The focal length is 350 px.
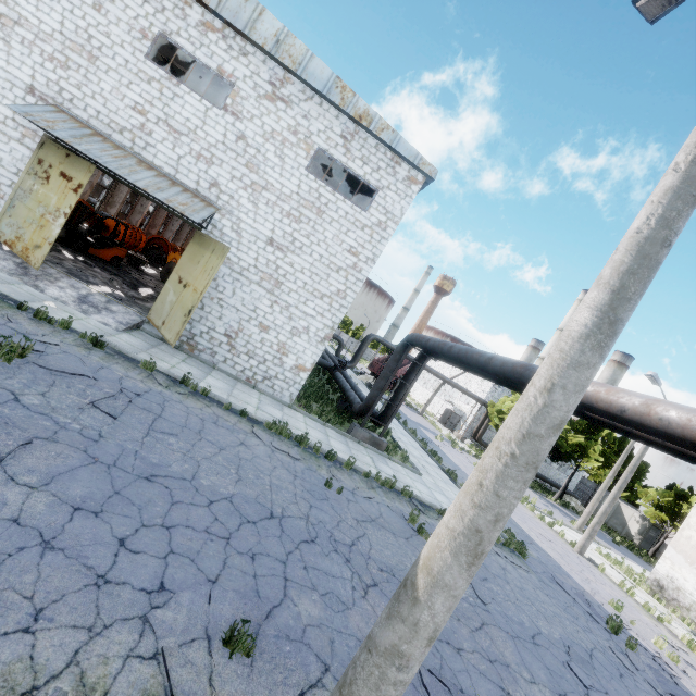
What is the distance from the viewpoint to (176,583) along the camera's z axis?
172 inches

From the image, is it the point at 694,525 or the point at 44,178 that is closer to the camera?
the point at 44,178

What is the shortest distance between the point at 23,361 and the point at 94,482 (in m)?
3.57

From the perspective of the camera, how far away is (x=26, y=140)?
1183 cm

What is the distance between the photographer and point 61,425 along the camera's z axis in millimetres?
5852

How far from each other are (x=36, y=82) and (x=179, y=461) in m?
14.1

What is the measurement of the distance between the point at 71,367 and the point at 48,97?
34.8ft

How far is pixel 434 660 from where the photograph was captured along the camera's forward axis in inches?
221

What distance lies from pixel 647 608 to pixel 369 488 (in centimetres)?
1561

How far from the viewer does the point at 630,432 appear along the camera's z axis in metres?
6.29

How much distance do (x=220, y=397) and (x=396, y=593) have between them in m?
8.73

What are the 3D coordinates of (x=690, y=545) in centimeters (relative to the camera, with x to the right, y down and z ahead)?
(1832, 1057, 1864)

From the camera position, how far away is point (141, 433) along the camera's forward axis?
6.93 m

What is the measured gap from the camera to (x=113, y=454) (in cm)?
592

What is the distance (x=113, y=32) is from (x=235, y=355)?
11752 mm

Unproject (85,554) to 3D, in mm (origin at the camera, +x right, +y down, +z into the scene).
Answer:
(-3078, 2415, 4078)

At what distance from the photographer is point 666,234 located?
278 cm

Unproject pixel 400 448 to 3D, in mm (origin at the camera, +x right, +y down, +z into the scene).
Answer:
(2766, 5275, 18250)

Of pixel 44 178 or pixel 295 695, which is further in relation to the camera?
pixel 44 178

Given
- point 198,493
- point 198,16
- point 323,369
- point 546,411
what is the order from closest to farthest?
point 546,411 → point 198,493 → point 198,16 → point 323,369

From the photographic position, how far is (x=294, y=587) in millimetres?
5387

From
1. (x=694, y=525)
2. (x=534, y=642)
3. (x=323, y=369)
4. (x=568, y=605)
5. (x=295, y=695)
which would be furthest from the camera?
(x=323, y=369)

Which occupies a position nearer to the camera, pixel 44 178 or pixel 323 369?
pixel 44 178
